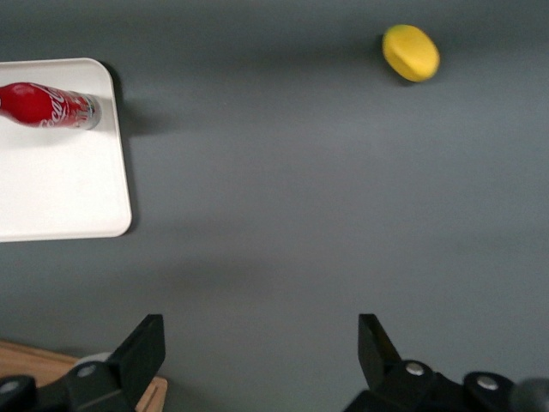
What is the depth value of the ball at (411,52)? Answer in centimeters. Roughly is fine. ~43cm
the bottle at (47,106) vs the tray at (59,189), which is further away The tray
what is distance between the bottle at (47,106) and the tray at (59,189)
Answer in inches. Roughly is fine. ~7in
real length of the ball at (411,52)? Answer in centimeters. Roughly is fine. ~9cm
